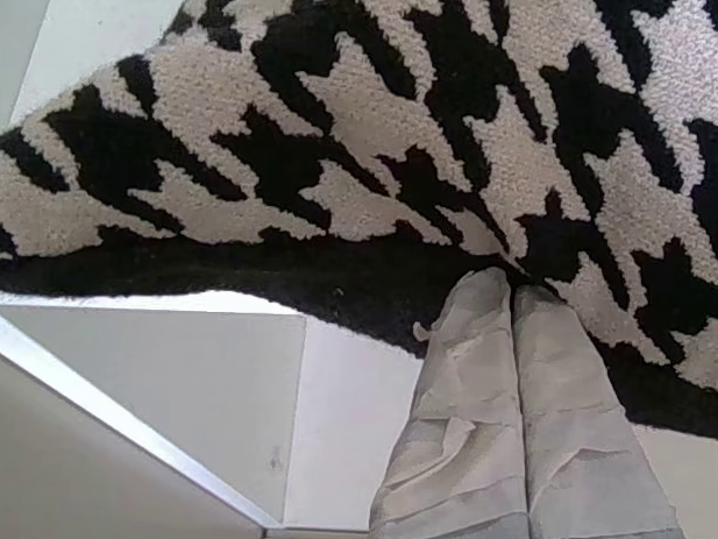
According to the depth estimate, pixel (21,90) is 227 millimeters from the camera.
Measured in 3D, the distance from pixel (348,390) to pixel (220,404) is 238 millimeters.
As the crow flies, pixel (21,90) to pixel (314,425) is 450 millimeters.
